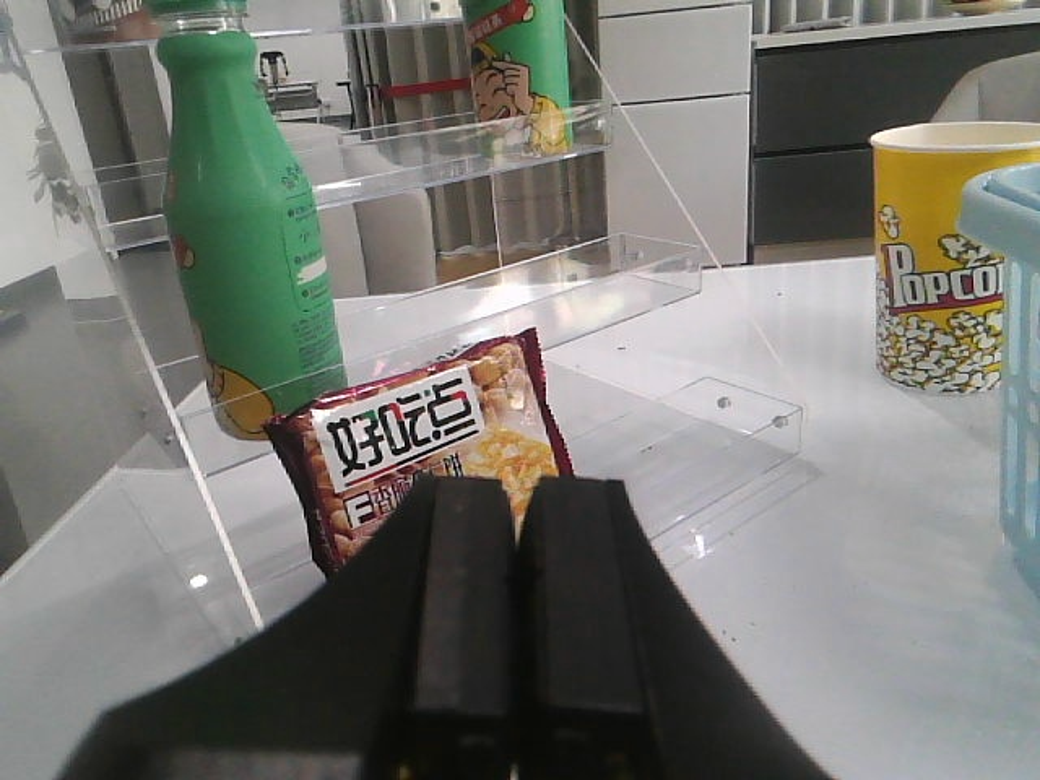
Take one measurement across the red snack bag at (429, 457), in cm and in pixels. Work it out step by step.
True span ≈ 13.3 cm
Endpoints: (301, 500), (552, 416)
Span in pixels = √((552 - 301)² + (500 - 416)²) = 265 px
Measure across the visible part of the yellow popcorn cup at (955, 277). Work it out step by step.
True span ≈ 19.8 cm
Endpoints: (955, 122), (955, 392)
Span in pixels = 392 - 122 = 270 px
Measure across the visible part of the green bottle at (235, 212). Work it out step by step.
True span ≈ 6.2 cm
Endpoints: (169, 228), (312, 195)
Span in pixels = √((312 - 169)² + (228 - 195)²) = 147 px
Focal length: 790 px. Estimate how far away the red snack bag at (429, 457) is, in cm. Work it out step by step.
Distance from the camera = focal length × true span / span in pixels = 790 × 13.3 / 265 = 39.6 cm
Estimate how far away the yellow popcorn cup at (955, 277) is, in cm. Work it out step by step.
Distance from the camera = focal length × true span / span in pixels = 790 × 19.8 / 270 = 57.9 cm
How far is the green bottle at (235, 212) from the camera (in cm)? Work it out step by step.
Distance from the camera = focal length × true span / span in pixels = 790 × 6.2 / 147 = 33.3 cm
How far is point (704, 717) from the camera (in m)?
0.070
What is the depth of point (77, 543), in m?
0.498
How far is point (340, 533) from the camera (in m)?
0.345
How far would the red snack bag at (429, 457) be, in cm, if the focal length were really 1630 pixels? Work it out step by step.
Distance from the camera = focal length × true span / span in pixels = 1630 × 13.3 / 265 = 81.8 cm
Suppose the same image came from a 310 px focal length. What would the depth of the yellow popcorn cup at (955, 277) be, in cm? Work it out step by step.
Distance from the camera = focal length × true span / span in pixels = 310 × 19.8 / 270 = 22.7 cm
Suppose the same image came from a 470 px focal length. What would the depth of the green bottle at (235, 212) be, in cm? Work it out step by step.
Distance from the camera = focal length × true span / span in pixels = 470 × 6.2 / 147 = 19.8 cm
